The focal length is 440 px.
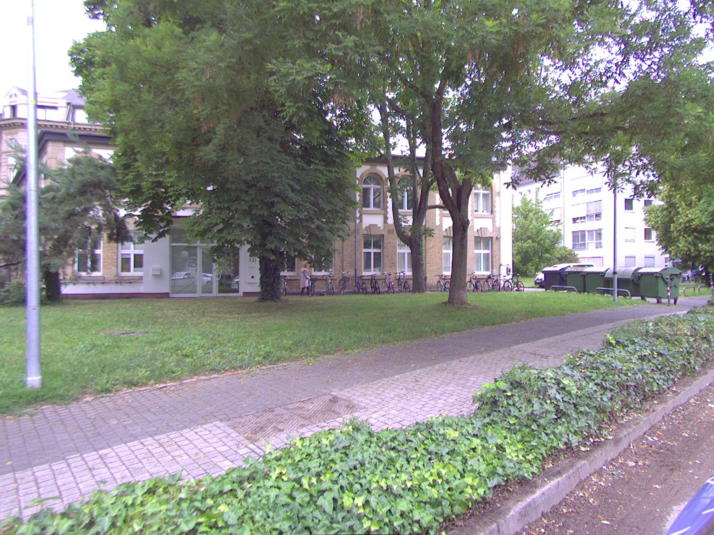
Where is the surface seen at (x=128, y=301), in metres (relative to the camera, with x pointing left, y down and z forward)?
(9.09, 1.30, 17.82)

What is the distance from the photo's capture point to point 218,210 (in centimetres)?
1049

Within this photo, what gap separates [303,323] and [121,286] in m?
14.5

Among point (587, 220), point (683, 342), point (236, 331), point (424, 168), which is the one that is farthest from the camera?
point (587, 220)

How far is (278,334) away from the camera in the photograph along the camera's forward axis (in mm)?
8121

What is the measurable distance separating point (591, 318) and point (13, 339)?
12.3 m

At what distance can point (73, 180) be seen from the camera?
1496cm

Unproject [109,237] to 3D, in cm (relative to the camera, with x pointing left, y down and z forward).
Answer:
(1037, -122, 1876)

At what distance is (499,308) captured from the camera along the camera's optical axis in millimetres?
12630

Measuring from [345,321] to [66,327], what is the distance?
6373mm

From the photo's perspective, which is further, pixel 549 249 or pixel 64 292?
pixel 549 249

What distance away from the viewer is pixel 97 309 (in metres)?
14.5

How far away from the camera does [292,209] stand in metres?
11.0

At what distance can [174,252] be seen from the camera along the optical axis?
22977 mm

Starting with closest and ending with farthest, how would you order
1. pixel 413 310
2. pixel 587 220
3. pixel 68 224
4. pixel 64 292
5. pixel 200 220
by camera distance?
1. pixel 200 220
2. pixel 413 310
3. pixel 68 224
4. pixel 64 292
5. pixel 587 220

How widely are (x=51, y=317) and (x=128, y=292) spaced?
8943mm

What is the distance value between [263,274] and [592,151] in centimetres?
1181

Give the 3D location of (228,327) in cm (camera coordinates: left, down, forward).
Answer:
(267, 121, 930)

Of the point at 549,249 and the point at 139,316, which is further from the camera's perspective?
the point at 549,249

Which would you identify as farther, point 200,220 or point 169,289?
point 169,289

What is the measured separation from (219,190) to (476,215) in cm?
1857

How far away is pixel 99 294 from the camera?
20.6m

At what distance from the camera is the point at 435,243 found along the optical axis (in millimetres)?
26223
